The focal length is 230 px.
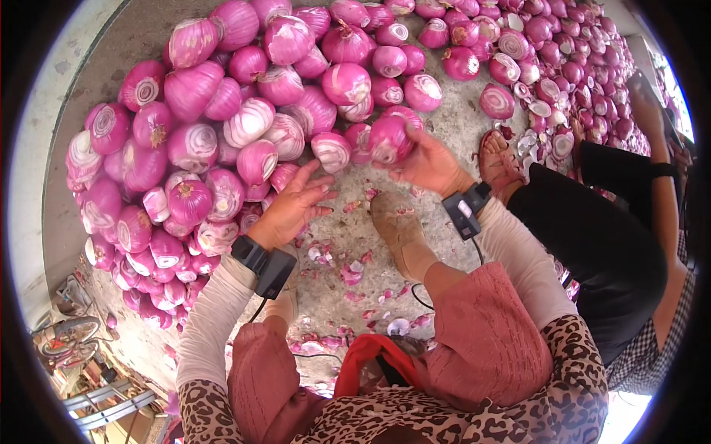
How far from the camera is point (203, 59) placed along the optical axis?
0.184 metres

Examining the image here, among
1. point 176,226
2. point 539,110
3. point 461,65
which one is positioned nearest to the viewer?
point 176,226

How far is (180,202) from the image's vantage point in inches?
9.77

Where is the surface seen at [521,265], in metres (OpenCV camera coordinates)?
(0.243, 0.073, 0.265)

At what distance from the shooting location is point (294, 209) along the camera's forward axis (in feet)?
0.989

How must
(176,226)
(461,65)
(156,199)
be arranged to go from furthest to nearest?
(461,65), (176,226), (156,199)

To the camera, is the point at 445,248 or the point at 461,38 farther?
the point at 445,248

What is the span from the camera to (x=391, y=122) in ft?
1.029

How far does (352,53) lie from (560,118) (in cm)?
59.4

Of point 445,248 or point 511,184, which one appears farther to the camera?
point 445,248

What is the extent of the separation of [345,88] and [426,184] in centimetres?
20.0

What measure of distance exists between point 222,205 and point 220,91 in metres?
0.176

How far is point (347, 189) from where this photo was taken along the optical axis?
1.601 feet

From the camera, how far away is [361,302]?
570mm

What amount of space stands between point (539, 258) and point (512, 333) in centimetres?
16.0

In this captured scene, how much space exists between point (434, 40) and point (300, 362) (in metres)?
0.978

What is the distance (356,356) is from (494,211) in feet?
1.102

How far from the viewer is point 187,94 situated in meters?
0.200

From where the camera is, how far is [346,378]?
0.314 m

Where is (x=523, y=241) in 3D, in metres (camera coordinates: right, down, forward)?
(0.245, 0.038, 0.267)

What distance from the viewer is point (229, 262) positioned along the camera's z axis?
271 millimetres

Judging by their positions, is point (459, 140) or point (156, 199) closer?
point (156, 199)

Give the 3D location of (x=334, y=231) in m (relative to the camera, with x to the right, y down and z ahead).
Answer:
(-0.050, 0.035, 0.512)
